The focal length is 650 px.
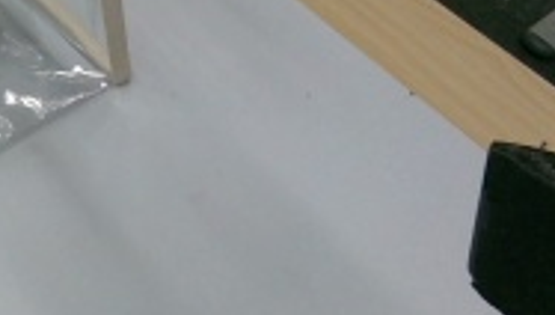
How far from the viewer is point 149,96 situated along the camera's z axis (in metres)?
0.340

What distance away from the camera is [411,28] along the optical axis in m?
0.440

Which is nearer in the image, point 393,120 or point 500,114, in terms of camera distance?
point 393,120

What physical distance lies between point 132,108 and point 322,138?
0.101m

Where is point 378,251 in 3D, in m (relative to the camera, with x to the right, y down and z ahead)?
(0.045, 0.044, 0.324)

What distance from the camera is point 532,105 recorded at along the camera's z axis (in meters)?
0.426

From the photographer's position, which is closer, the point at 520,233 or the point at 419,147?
the point at 520,233

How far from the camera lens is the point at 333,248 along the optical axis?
0.319m

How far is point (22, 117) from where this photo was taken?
31.3 centimetres

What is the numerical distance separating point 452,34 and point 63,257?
0.958 feet

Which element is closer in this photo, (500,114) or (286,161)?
(286,161)

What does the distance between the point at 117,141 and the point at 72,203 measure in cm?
4.2

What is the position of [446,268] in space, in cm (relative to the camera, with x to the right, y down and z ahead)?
(7.7, 5.2, 32.8)

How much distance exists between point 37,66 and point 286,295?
0.575 ft

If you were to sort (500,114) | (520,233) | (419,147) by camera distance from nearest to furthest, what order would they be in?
(520,233) → (419,147) → (500,114)

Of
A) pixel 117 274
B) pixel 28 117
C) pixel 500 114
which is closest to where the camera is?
pixel 117 274

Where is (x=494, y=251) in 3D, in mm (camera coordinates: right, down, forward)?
(30, 13, 101)

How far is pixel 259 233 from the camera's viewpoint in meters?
0.314

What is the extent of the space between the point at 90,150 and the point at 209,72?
8.3cm

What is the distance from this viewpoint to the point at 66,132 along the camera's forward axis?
1.037 ft

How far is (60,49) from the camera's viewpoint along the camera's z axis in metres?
0.342

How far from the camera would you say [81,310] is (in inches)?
10.72

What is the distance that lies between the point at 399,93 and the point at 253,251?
0.432 feet
